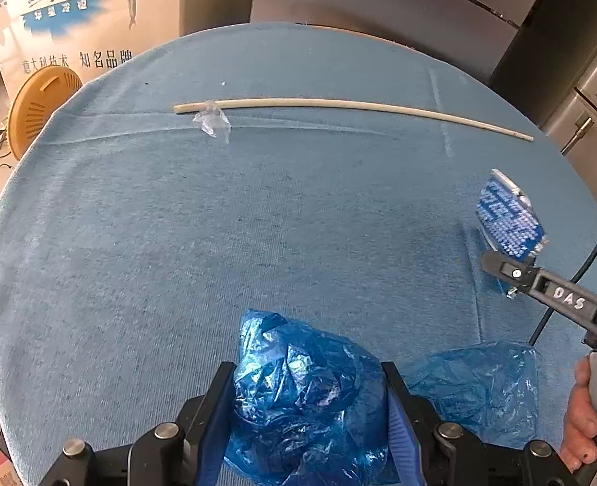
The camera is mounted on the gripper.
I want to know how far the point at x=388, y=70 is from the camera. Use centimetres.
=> 42.8 cm
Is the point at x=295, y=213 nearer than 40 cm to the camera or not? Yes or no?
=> yes
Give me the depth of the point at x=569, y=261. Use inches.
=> 11.2 in
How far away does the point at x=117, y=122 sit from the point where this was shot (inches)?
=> 10.3 in
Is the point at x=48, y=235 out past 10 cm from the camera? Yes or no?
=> yes
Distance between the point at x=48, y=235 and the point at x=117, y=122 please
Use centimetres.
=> 13.4 cm
